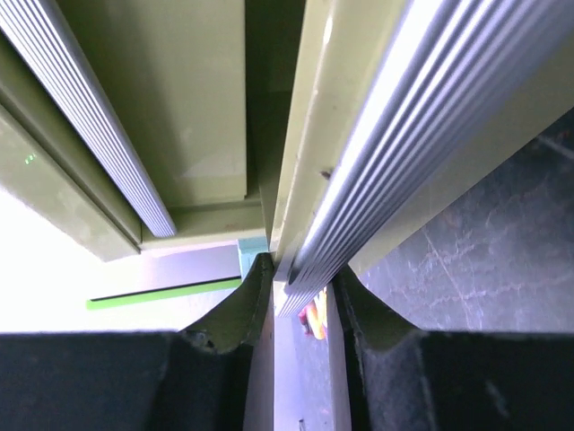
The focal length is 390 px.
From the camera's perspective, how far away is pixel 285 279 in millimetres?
122

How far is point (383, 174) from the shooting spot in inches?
2.46

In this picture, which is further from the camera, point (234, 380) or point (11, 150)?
point (11, 150)

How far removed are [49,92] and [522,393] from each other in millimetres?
133

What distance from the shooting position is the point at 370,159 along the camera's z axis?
5.9cm

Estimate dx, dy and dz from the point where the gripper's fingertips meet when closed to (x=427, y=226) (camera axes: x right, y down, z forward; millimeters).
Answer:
(61, -12, 36)

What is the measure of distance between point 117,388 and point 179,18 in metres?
0.109

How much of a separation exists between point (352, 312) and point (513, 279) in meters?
0.077

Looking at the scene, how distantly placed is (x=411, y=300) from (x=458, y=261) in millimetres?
59

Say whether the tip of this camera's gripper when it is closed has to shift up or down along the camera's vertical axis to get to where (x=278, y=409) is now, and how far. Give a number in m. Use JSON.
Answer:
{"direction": "down", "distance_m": 0.414}

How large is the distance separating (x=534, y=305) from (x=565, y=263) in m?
0.021

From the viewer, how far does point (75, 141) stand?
144 millimetres

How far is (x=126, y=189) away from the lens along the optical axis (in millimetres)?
172

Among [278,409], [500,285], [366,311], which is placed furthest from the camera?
[278,409]

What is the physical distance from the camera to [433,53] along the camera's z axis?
0.042m

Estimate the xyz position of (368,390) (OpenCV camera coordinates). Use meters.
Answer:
(0.011, 0.024, 0.052)

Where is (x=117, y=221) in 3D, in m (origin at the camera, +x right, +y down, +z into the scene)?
(-0.082, 0.003, 0.193)

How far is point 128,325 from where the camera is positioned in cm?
60.4

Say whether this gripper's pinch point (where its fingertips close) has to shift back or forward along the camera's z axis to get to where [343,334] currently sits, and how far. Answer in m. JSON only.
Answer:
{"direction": "back", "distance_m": 0.073}

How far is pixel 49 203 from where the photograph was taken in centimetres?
16.2

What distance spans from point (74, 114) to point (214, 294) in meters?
0.505

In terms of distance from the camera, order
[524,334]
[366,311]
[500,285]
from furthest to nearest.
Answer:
1. [500,285]
2. [366,311]
3. [524,334]

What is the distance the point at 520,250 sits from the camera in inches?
4.92

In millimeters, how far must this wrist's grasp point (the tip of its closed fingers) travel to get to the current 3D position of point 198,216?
101

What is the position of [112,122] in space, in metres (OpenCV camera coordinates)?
(-0.058, -0.031, 0.133)

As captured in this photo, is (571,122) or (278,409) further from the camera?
(278,409)

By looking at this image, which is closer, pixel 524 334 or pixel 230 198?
pixel 524 334
